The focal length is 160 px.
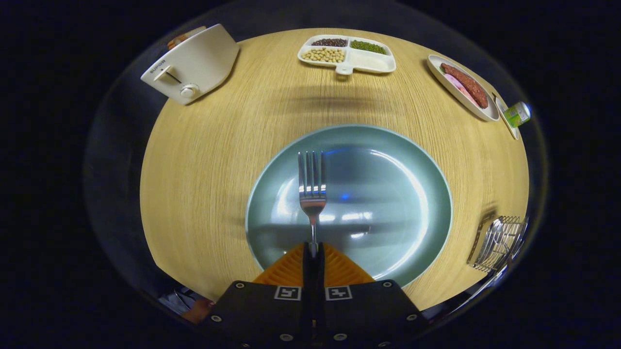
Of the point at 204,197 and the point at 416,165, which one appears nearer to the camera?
the point at 416,165

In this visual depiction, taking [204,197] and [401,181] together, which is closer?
[401,181]

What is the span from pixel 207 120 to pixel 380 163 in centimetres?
25.4

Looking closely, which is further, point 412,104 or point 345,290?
point 412,104

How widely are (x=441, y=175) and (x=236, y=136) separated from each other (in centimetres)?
24.3

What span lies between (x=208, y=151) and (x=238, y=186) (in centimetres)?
8.1

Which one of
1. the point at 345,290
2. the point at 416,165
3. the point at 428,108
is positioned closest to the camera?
the point at 345,290

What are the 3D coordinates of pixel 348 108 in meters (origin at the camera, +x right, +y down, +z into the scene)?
(0.041, -0.101, 0.172)

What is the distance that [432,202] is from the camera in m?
0.14

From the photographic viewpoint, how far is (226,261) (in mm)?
168

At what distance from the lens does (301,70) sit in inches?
7.27

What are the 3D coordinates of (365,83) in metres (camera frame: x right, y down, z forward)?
(0.071, -0.154, 0.172)

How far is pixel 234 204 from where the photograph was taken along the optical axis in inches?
6.87

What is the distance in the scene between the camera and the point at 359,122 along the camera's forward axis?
16.9cm

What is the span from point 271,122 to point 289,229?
144 millimetres

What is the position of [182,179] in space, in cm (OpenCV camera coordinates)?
(-20.9, -0.3, 18.7)

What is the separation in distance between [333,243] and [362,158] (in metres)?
0.10

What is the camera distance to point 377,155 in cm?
15.2

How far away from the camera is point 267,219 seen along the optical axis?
0.488 ft

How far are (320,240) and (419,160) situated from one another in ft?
0.45

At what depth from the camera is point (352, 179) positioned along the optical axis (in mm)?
155

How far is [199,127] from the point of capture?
19.1cm

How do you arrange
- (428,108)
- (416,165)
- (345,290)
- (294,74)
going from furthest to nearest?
(294,74)
(428,108)
(416,165)
(345,290)
